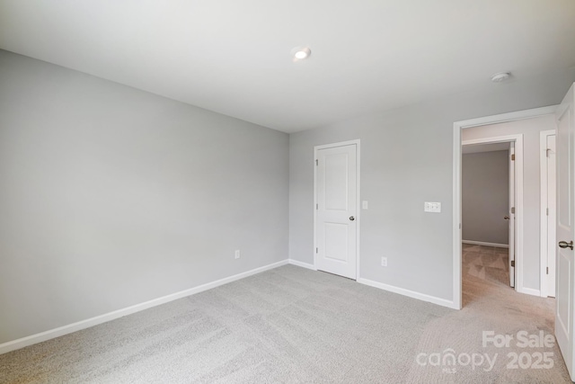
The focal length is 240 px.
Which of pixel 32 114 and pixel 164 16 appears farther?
pixel 32 114

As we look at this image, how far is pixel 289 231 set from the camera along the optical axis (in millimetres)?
4488

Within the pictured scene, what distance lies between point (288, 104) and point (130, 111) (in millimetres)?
1783

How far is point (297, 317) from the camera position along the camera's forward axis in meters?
2.51

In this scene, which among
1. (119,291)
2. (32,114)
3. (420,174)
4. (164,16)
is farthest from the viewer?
(420,174)

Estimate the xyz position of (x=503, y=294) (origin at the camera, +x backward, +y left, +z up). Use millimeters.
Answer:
(-3109, -2769, -1313)

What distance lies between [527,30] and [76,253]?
4.05 m

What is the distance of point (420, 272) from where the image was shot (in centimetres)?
300

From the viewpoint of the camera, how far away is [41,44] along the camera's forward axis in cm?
187

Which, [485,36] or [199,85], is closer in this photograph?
[485,36]

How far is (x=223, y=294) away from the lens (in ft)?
10.2

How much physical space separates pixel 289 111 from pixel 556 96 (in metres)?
2.70

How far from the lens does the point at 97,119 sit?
239cm

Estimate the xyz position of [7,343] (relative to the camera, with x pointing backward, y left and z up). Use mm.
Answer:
(-1965, 2267, -1222)

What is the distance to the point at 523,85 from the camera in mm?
2379

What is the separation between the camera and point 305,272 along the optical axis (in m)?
3.94

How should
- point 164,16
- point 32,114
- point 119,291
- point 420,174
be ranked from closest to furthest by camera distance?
point 164,16 → point 32,114 → point 119,291 → point 420,174

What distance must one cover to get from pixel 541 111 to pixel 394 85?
135cm

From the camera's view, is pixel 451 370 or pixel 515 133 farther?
pixel 515 133

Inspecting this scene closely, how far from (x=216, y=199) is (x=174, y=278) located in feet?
3.64

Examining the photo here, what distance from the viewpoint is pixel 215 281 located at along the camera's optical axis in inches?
133

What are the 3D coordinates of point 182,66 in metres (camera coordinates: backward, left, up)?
(-2.18, 0.94, 1.13)

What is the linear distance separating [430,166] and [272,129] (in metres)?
2.49
